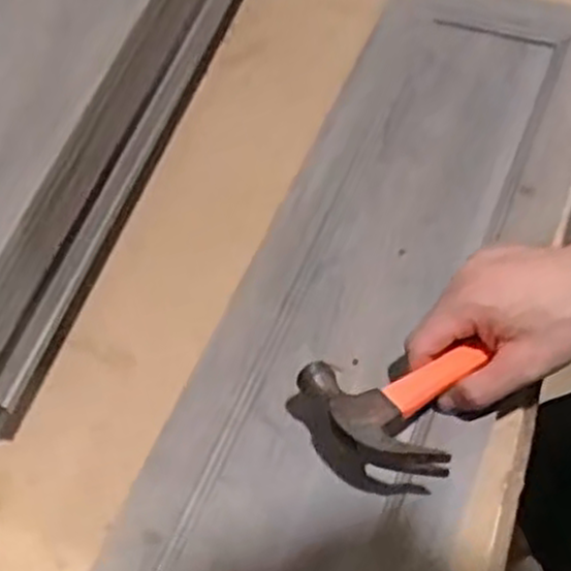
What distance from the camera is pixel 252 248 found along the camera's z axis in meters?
0.654

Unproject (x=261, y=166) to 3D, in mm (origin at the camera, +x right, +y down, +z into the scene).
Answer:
(-20, -94, 678)

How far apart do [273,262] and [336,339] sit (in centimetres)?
7.1

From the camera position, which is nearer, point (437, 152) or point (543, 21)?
point (437, 152)

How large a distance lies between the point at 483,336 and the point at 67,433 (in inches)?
11.06

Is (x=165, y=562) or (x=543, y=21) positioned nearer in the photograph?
(x=165, y=562)

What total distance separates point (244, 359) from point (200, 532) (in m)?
0.121

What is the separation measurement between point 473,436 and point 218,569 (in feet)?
0.593

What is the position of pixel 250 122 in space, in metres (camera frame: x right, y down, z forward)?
(-0.029, -0.130, 0.681)

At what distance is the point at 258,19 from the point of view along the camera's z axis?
758 millimetres

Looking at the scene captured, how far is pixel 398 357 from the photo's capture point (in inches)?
22.17

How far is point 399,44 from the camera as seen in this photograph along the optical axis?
0.727 m

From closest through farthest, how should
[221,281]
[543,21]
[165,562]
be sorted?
[165,562]
[221,281]
[543,21]

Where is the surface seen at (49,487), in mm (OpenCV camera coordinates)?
(-154, 131, 515)

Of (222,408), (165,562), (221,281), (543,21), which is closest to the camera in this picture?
(165,562)

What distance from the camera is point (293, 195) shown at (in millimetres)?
619

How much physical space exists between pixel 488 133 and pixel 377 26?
14.5cm

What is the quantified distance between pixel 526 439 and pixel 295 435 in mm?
153

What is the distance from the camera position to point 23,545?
0.490 meters

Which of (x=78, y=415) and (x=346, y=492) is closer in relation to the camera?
(x=346, y=492)

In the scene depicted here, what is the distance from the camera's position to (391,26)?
73.9 centimetres

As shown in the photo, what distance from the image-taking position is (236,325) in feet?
1.837

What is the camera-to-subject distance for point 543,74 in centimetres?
70.1
